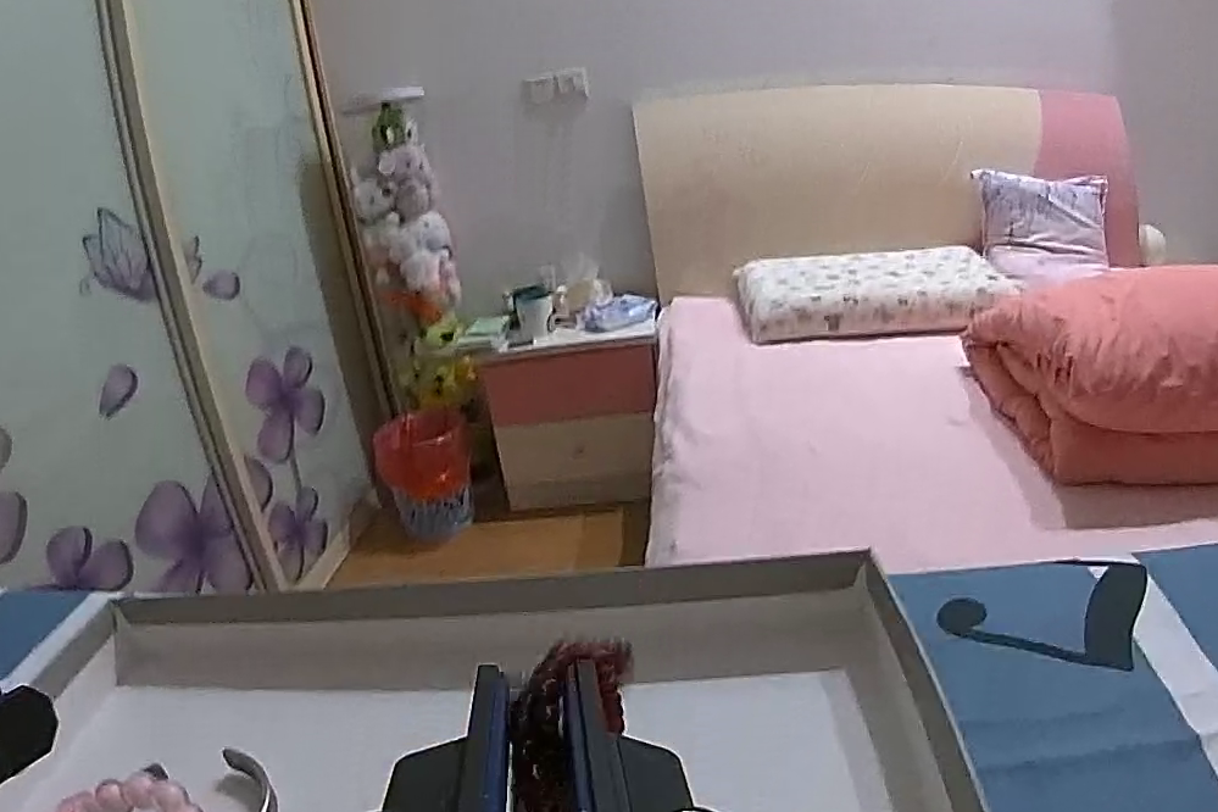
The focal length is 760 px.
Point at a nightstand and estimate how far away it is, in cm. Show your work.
Location: (573, 396)
Endpoints: (564, 328), (579, 504)
Span in the image = √((579 - 564)² + (504 - 328)²) = 177 px
True span ≈ 46.6 cm
Depth = focal length × true span / span in the image = 760 × 46.6 / 177 = 200.1 cm
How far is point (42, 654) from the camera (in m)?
0.339
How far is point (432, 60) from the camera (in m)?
1.872
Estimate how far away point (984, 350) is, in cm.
117.7
